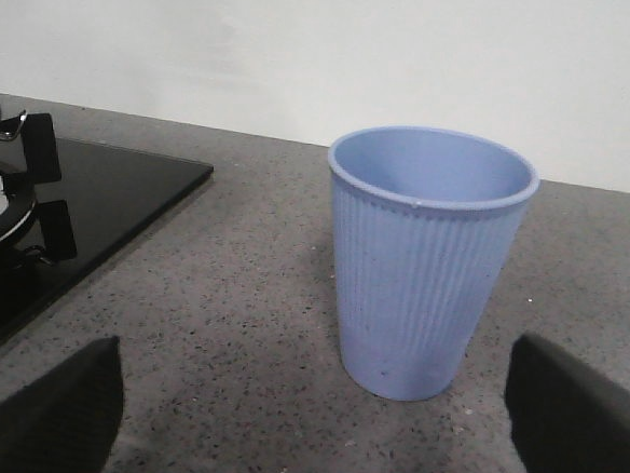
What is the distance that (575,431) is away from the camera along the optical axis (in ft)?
0.267

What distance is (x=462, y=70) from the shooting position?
17.71 inches

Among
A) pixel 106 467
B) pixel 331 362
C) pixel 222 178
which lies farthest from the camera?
pixel 222 178

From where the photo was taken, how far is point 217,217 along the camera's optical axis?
38.5cm

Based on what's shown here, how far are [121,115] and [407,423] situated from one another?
1.482ft

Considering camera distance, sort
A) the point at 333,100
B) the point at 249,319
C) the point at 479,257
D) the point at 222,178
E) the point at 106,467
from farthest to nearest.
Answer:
the point at 333,100 > the point at 222,178 > the point at 249,319 > the point at 479,257 > the point at 106,467

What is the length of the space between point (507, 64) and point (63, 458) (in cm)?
44.6

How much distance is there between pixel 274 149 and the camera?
1.643 ft

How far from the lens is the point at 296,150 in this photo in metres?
0.501

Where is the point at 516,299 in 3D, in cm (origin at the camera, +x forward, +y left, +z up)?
(31.9, -12.0, -3.8)

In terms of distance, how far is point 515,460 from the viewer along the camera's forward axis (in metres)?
0.101

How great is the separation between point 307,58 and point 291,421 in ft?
1.132

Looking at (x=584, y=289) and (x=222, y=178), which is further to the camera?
(x=222, y=178)

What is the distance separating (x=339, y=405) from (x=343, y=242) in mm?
78

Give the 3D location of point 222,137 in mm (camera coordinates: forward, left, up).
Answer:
(520, 90, 97)

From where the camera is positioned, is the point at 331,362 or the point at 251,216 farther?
the point at 251,216

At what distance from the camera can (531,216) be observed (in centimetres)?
41.3

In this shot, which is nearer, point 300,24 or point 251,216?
point 251,216

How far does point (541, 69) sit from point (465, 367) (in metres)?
0.284

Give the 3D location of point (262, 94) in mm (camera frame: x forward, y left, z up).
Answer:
(506, 50, 135)

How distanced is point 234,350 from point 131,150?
262 mm

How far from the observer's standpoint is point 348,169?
229 mm

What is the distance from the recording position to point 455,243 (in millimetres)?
185
